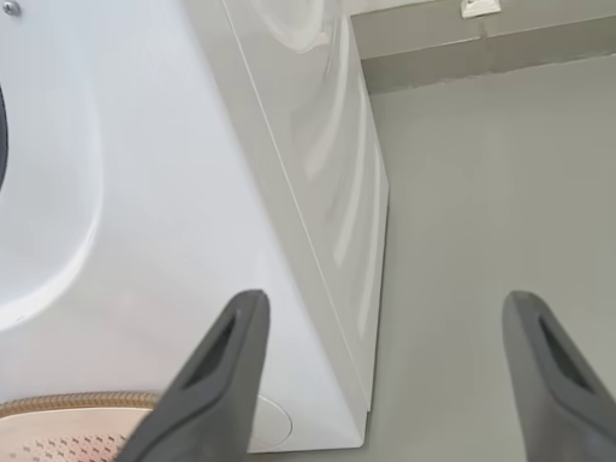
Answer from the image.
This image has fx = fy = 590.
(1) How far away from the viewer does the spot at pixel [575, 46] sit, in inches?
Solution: 41.4 in.
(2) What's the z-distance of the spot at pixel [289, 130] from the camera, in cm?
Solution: 43.2 cm.
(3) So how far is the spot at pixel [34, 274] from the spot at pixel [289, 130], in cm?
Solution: 22.2 cm.
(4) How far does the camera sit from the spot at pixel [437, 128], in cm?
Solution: 102.1 cm.
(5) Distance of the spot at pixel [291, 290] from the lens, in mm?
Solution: 417 mm.
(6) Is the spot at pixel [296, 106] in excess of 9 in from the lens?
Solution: Yes.
